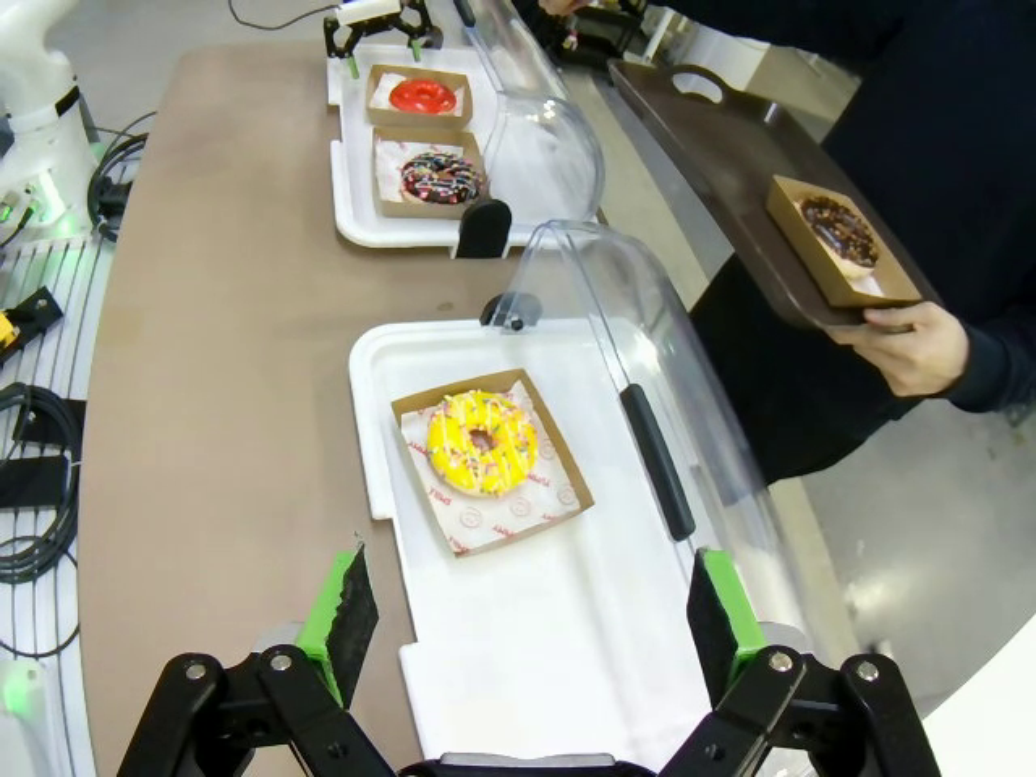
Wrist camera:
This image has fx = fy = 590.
### How much is the width of the yellow donut at (479, 436)? [centimeters] A rough figure will do. Answer in a sentence.
To grasp the yellow donut at (479, 436), the gripper must open about 9 centimeters.

### What's the distance to the red donut at (418, 96) from the camera position? [centimeters] A rough figure will do. Answer in a sentence.
Seen from the camera, the red donut at (418, 96) lies at a depth of 72 centimeters.

